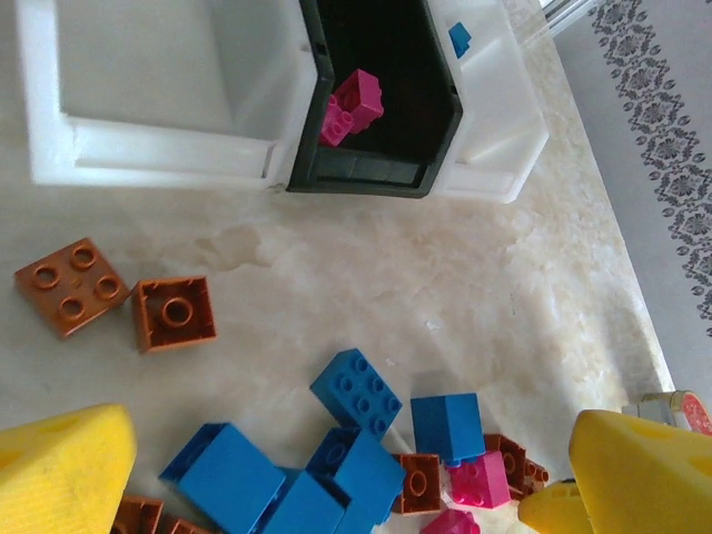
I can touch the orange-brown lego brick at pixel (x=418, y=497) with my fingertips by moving 0.04m to the right, 0.16m down and 0.10m forward.
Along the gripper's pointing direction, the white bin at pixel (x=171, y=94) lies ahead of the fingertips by 0.20m.
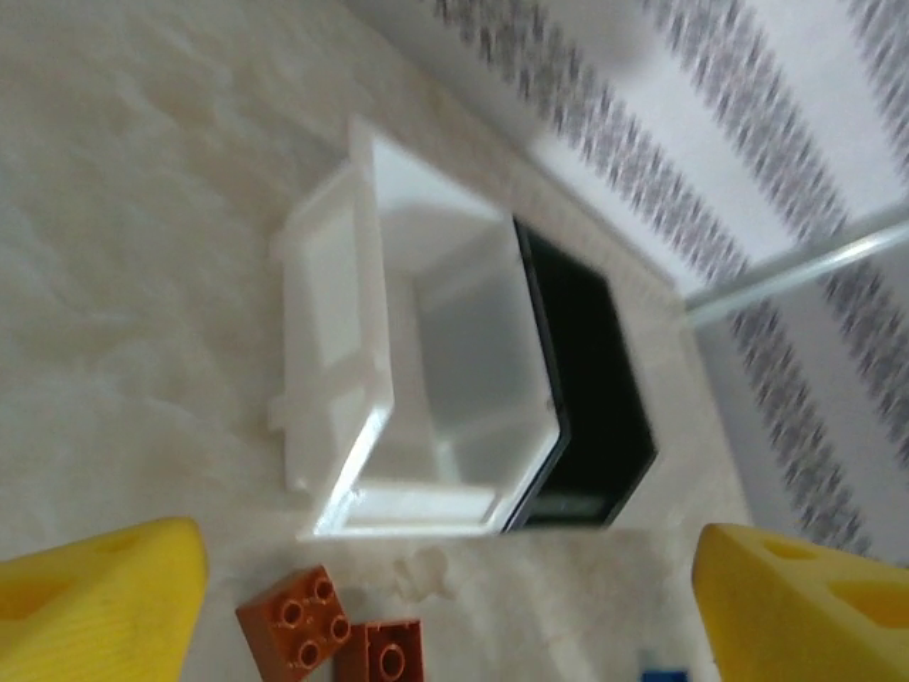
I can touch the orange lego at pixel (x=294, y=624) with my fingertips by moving 0.06m to the left, 0.11m down and 0.07m forward.
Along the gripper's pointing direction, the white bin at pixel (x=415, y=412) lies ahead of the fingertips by 0.21m.
